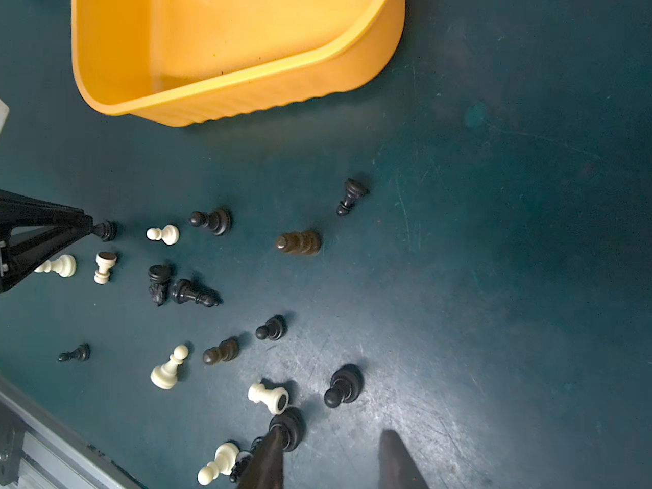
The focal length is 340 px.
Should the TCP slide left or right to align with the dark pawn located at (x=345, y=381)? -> Right.
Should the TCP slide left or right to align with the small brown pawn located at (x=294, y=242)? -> Left.
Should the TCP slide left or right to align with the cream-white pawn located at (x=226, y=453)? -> Left.
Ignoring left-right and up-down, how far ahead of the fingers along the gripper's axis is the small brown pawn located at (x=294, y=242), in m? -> 0.144 m.
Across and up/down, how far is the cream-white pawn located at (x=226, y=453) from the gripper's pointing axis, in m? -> 0.075 m to the left, 0.160 m down.
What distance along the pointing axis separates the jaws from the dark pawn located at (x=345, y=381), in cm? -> 11.0 cm.
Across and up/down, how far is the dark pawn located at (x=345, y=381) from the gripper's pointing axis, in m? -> 0.016 m to the right, 0.084 m down.
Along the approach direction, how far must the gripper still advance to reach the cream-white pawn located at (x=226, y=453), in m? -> 0.115 m.
